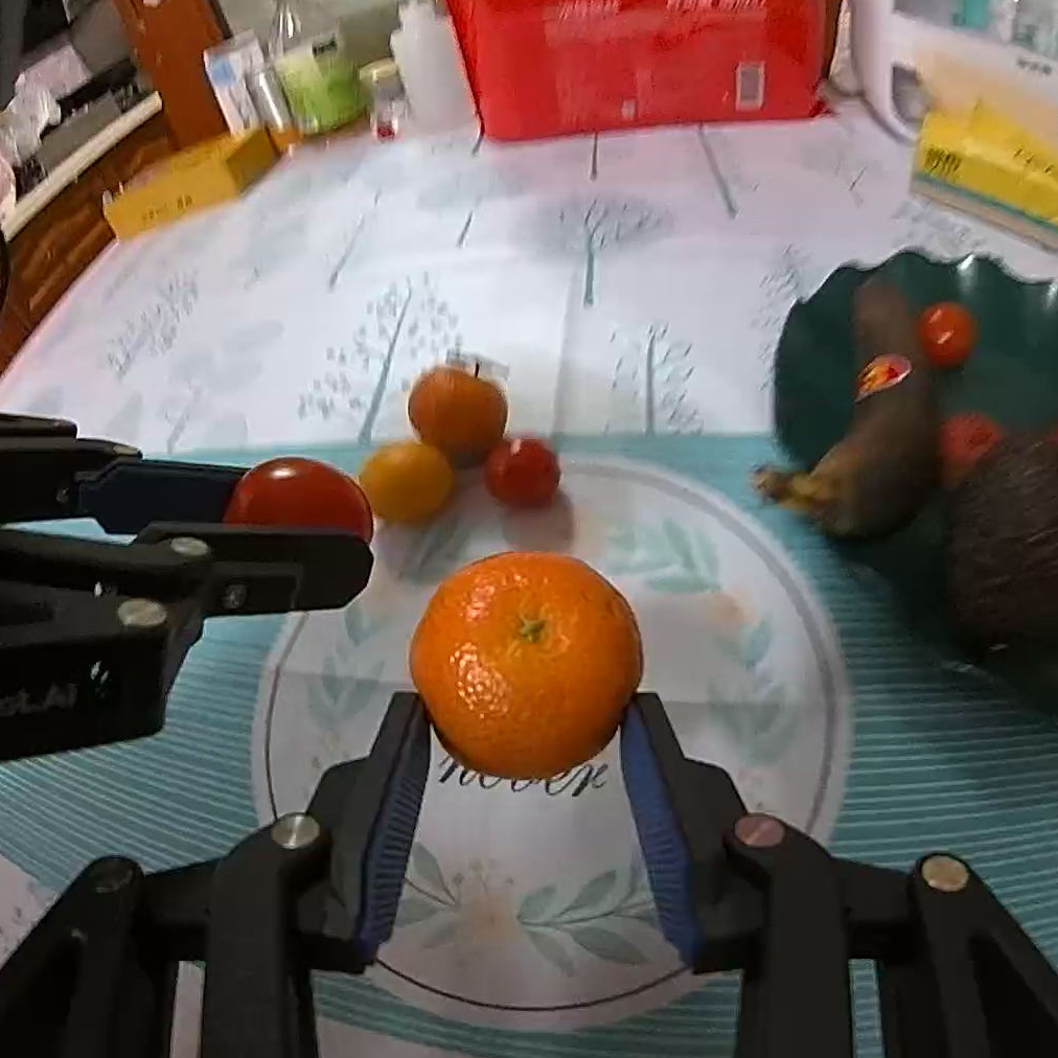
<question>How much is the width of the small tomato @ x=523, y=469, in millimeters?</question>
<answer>approximately 28 mm</answer>
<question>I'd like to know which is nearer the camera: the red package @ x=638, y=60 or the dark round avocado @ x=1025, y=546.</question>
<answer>the dark round avocado</answer>
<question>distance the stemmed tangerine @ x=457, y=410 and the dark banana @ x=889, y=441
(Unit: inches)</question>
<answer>approximately 6.0 in</answer>
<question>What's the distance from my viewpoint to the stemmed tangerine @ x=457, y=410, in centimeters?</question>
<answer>approximately 23.4 cm</answer>
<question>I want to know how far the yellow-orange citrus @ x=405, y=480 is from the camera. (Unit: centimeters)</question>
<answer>approximately 22.7 cm</answer>
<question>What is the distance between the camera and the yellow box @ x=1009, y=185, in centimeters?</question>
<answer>approximately 26.7 cm</answer>
